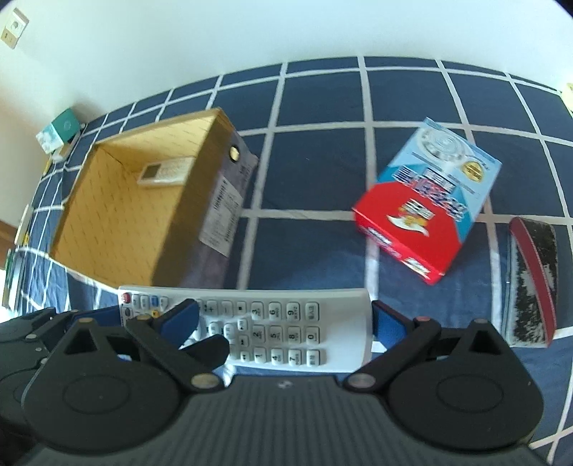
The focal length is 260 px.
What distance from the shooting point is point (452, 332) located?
75 mm

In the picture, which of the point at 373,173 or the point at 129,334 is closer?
the point at 129,334

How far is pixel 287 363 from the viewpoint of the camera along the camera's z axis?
4.74 inches

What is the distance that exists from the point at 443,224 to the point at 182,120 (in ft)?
1.11

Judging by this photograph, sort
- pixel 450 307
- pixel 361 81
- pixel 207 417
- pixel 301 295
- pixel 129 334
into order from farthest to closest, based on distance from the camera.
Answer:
pixel 361 81
pixel 450 307
pixel 301 295
pixel 129 334
pixel 207 417

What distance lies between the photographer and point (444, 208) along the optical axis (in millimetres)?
226

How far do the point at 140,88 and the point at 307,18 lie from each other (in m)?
0.49

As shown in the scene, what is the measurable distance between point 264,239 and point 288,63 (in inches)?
14.73

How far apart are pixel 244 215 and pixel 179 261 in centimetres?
12.3

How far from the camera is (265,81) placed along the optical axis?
452 millimetres

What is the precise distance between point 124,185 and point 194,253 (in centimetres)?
32.6

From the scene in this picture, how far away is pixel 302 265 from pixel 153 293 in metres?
0.19

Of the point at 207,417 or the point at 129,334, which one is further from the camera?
the point at 129,334

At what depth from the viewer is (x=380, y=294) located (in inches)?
10.65

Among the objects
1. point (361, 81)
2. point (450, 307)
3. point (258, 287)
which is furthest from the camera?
point (361, 81)

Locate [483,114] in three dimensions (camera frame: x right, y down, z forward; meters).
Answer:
(0.311, -0.192, 0.289)

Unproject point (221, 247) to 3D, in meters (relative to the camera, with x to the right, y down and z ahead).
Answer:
(-0.075, 0.012, 0.325)

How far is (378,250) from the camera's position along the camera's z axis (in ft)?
0.94

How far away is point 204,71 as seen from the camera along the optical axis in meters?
0.52

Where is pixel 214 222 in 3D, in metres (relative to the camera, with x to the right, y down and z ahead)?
(-0.080, -0.019, 0.306)

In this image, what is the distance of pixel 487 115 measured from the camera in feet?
0.94

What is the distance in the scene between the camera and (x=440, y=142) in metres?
0.25

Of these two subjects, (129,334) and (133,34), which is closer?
(129,334)
